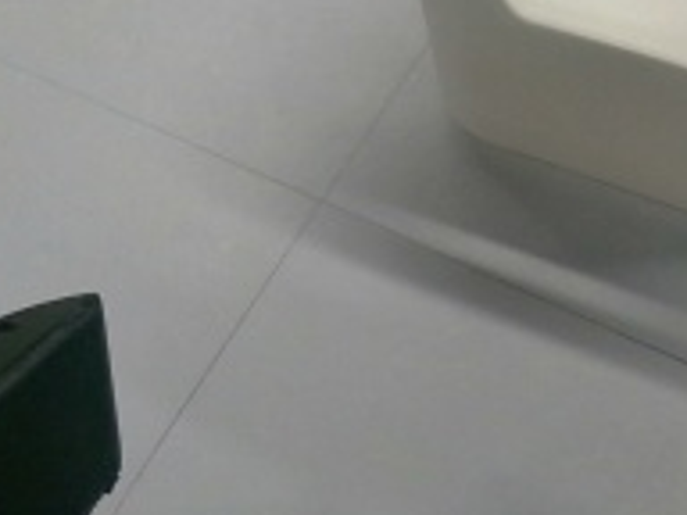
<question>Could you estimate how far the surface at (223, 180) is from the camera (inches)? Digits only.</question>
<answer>7.9</answer>
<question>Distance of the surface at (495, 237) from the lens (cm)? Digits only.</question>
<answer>17.9</answer>
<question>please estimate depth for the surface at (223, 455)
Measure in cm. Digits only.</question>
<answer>16.8</answer>
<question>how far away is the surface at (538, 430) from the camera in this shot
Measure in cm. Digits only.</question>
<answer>15.7</answer>
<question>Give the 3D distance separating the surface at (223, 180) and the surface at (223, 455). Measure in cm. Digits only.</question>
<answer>7.0</answer>
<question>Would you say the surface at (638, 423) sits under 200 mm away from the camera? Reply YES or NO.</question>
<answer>YES</answer>
